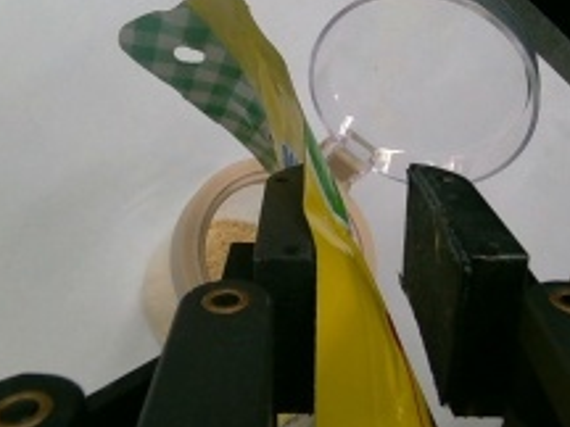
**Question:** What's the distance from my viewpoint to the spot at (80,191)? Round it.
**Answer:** ~29 centimeters.

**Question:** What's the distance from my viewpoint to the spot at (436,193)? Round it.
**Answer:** ~10 centimeters.

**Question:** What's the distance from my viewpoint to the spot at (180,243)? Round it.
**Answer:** ~21 centimeters.

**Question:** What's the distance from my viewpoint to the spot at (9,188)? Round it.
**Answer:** ~28 centimeters.

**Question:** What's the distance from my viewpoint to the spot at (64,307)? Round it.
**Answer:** ~27 centimeters.

